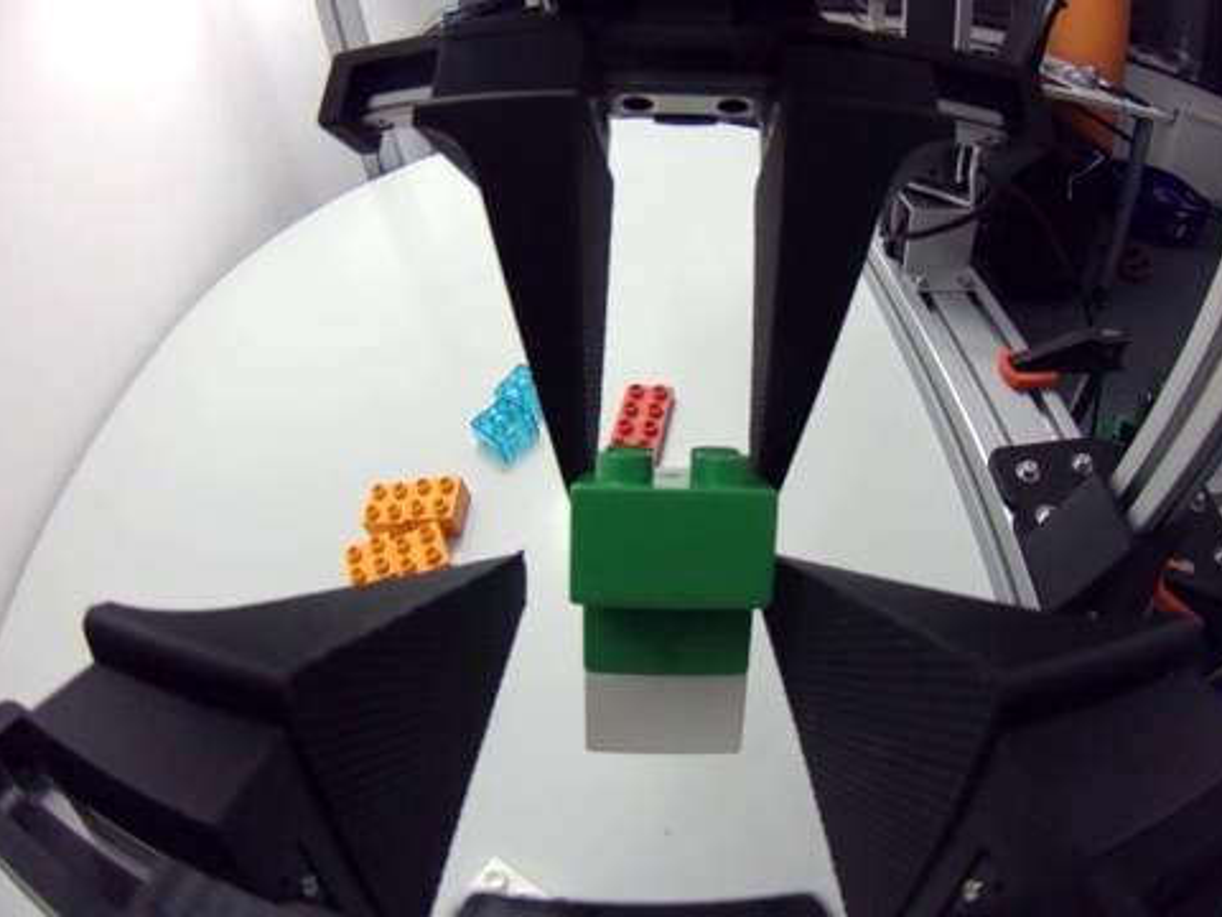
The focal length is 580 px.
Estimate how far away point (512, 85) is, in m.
0.087
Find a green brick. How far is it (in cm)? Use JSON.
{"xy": [673, 538], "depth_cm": 8.8}
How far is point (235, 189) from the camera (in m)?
0.767
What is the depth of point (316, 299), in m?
0.581
